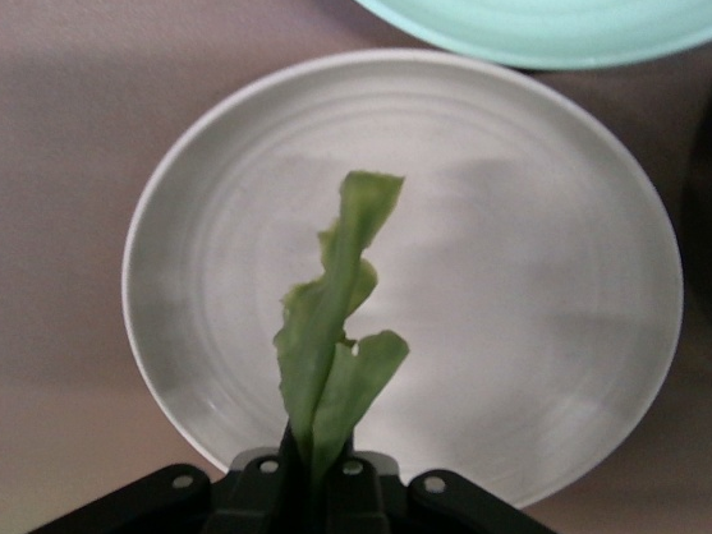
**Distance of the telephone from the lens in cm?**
I can't see the telephone here.

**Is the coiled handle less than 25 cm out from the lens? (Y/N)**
This photo doesn't show any coiled handle.

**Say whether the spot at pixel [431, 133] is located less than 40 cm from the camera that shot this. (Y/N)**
Y

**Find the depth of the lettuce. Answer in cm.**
approximately 13.6 cm

